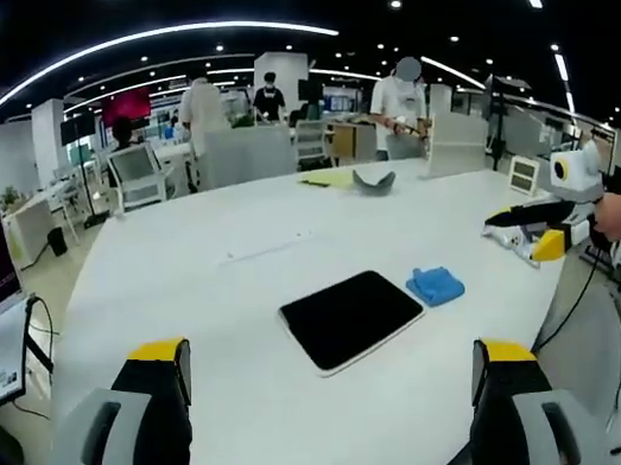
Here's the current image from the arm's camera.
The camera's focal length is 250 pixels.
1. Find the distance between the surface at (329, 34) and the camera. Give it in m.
4.09
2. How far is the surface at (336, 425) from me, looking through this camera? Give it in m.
0.25
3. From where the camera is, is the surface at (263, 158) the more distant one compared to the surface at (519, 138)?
No.
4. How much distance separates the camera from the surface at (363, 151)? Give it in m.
4.74
